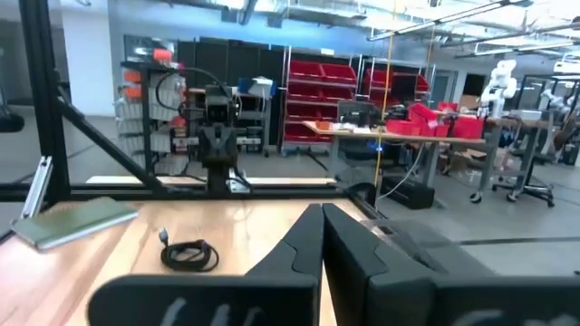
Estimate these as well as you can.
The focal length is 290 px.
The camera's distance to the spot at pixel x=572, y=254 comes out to 7.8 ft.
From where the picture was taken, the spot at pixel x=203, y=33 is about 16.0 ft away.
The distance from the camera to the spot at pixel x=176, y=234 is 1.9 ft.
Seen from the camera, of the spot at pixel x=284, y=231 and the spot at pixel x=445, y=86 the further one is the spot at pixel x=445, y=86.
